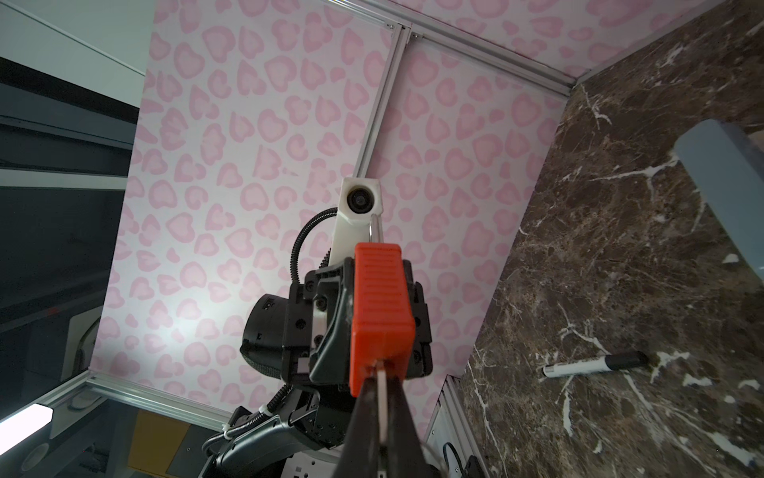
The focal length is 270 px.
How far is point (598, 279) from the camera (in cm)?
37.6
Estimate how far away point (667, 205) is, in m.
0.316
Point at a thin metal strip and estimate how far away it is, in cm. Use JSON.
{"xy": [401, 32], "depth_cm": 59.2}
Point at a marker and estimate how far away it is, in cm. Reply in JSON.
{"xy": [630, 359], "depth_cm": 29.2}
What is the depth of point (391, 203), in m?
0.678
